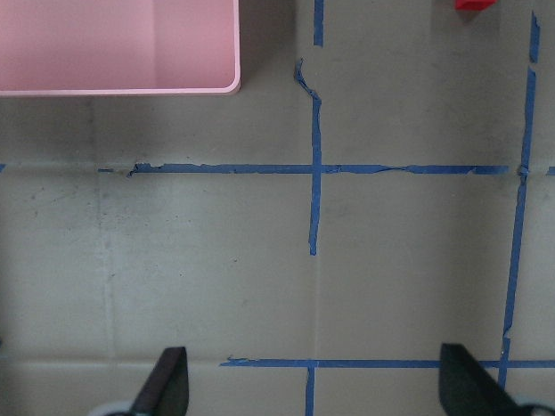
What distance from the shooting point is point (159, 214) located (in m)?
0.484

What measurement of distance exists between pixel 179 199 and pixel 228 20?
0.673 ft

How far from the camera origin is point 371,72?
45.7 cm

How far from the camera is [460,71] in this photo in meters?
0.456

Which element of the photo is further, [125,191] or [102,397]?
[102,397]

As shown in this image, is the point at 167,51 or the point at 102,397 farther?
the point at 102,397

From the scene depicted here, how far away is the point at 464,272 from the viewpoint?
1.614ft

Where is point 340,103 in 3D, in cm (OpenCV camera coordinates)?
(7.1, -11.7, 46.2)

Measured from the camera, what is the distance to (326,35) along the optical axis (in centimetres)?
45.1

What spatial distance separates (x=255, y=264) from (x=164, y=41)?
269mm

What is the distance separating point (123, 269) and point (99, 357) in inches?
4.67

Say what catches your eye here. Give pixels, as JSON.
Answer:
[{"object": "red block", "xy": [475, 0]}]

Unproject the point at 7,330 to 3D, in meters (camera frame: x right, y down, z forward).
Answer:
(-0.331, 0.150, 0.508)

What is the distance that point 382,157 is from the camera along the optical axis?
47.1 centimetres

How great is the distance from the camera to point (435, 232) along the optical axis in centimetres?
48.4

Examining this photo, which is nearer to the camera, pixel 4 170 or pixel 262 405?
pixel 4 170

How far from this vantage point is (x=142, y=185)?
1.572 ft

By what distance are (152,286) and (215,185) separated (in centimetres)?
14.4
